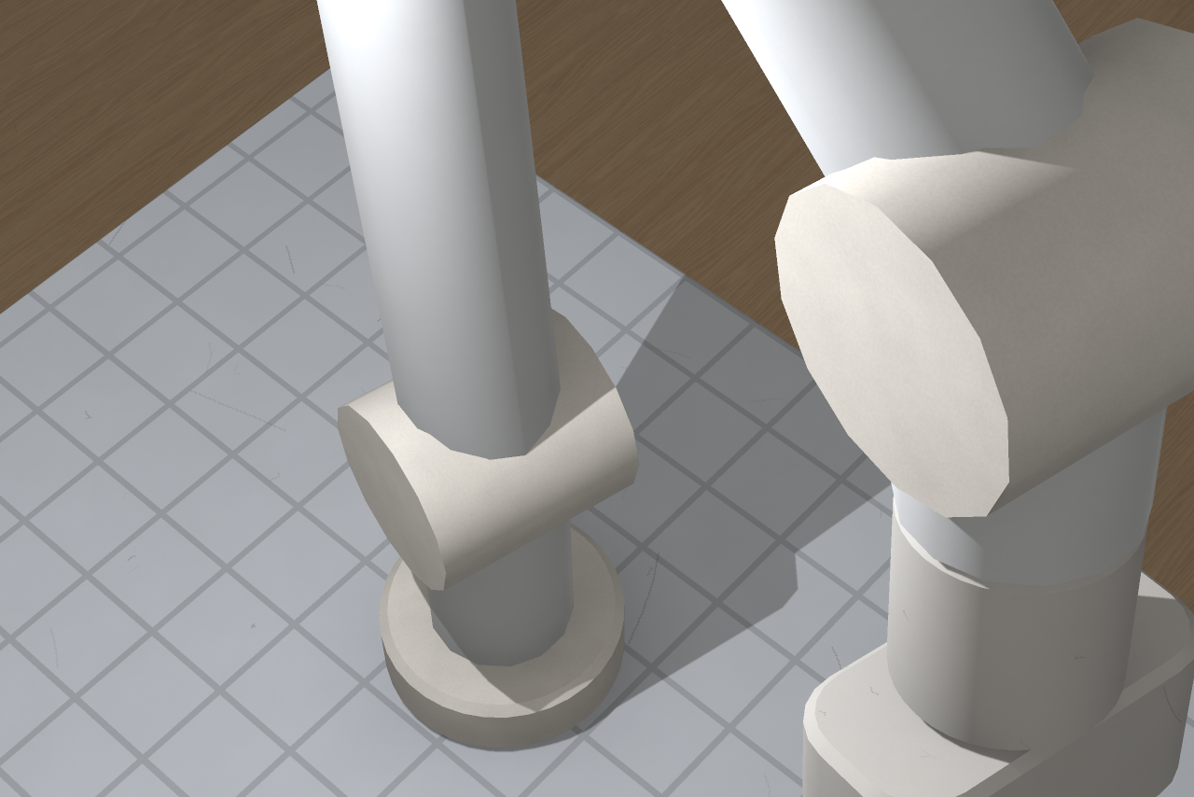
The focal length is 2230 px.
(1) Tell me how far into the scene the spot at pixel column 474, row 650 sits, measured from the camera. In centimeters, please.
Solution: 93.8 cm
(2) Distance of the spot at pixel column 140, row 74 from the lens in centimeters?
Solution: 221.8 cm
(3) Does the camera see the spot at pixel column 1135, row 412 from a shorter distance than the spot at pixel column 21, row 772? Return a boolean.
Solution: true
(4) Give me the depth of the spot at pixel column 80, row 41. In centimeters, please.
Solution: 224.6 cm
